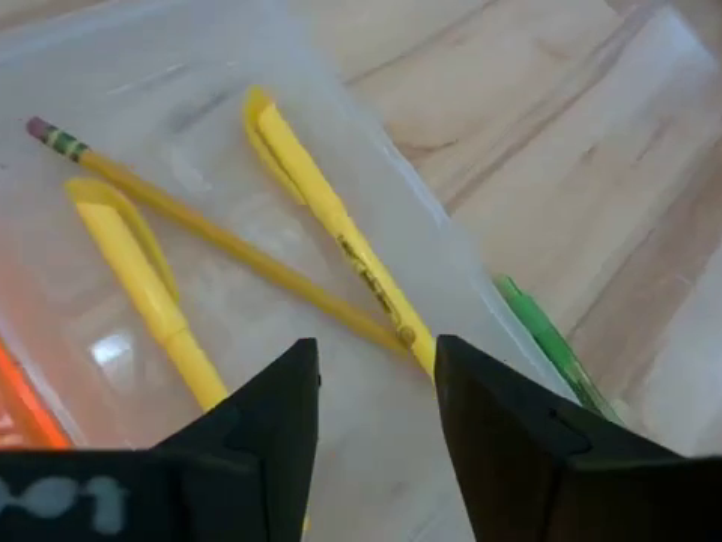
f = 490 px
| point [612, 247] camera depth | 24.8 cm |
| less depth (point [294, 429] vs point [558, 74]) | point [294, 429] |
| point [516, 408] camera distance | 7.2 cm |
| nearest to cam (point [396, 92]|point [44, 169]) | point [44, 169] |
| point [516, 408] → point [294, 429] length | 3.3 cm |
